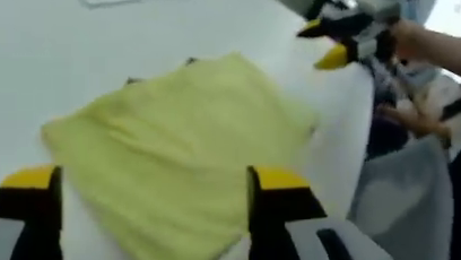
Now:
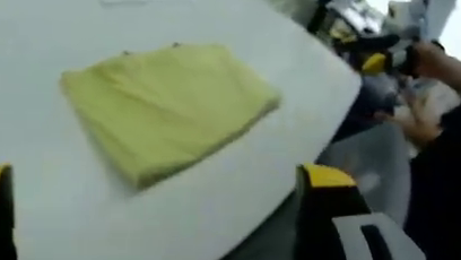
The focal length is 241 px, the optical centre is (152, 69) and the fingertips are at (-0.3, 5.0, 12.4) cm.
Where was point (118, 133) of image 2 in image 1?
[136, 218]
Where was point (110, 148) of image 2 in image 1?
[128, 240]
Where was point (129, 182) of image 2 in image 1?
out of view
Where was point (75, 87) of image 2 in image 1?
[63, 144]
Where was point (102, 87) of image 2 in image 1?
[101, 139]
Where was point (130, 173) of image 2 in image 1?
out of view
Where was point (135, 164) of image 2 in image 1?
out of view
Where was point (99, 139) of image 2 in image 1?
[111, 229]
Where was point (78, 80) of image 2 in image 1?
[67, 132]
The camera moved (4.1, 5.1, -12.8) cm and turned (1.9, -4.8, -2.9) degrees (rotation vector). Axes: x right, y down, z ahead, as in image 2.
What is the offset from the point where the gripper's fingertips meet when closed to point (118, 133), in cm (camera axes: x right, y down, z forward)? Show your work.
Same point in image 1: (136, 218)
Lens distortion: too large to triangulate
Depth ≈ 30.7 cm
Right of the camera ≈ -4.5 cm
Down from the camera ≈ 8.5 cm
From the fingertips = (right, down, depth) - fingertips = (-4.5, 8.5, 30.7) - (-0.3, 5.0, 12.4) = (-4.2, 3.5, 18.3) cm
Is that point where the fingertips would close? no
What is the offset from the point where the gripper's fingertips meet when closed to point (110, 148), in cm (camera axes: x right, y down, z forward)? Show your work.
Same point in image 1: (128, 240)
Lens distortion: too large to triangulate
Depth ≈ 28.9 cm
Right of the camera ≈ -5.4 cm
Down from the camera ≈ 10.0 cm
From the fingertips = (right, down, depth) - fingertips = (-5.4, 10.0, 28.9) - (-0.3, 5.0, 12.4) = (-5.1, 5.0, 16.5) cm
Is that point where the fingertips would close? no
